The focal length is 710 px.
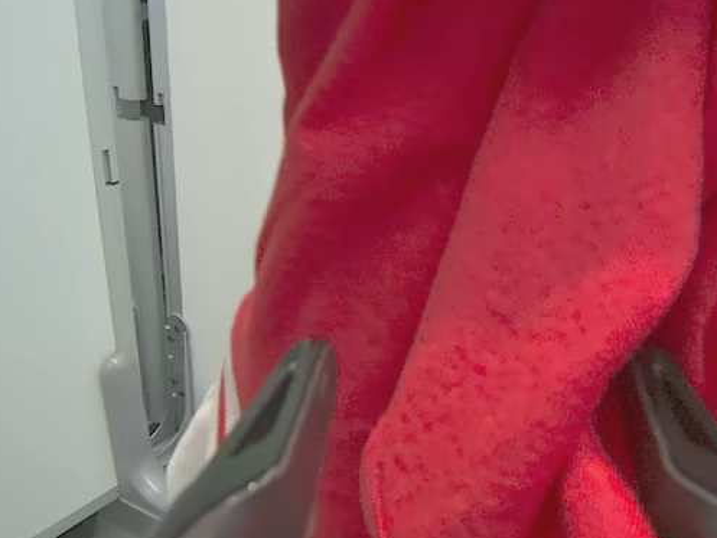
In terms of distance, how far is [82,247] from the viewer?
0.751m

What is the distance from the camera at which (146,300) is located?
82.3 cm

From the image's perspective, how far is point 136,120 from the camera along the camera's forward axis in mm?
787

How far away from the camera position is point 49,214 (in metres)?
0.717

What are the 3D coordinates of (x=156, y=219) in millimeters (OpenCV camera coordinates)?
(-220, -52, 823)

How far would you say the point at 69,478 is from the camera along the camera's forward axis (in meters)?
0.771

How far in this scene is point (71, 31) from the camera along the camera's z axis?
0.710 meters

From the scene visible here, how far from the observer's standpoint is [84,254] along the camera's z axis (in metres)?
0.752

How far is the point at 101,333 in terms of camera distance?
78.1 centimetres

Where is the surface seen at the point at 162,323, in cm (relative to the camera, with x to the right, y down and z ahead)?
(-22.4, 6.4, 84.4)

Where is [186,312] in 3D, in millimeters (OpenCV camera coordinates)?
(-205, 53, 883)

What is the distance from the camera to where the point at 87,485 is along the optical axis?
2.591 ft
